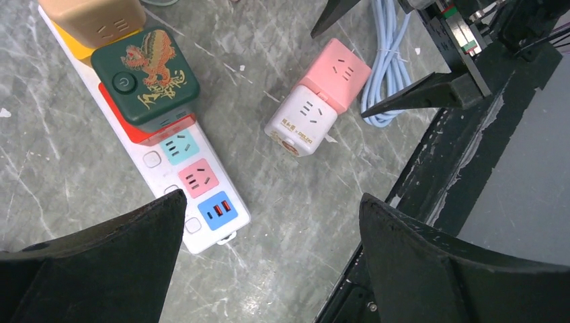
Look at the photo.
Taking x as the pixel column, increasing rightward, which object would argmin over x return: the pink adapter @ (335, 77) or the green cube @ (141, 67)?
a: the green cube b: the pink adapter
a
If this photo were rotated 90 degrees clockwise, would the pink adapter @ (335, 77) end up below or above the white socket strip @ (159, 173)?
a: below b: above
a
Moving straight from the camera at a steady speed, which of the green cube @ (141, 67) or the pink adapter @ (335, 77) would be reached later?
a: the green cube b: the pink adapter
b
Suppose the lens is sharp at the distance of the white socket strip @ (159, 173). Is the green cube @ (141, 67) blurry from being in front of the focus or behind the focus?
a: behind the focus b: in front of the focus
b
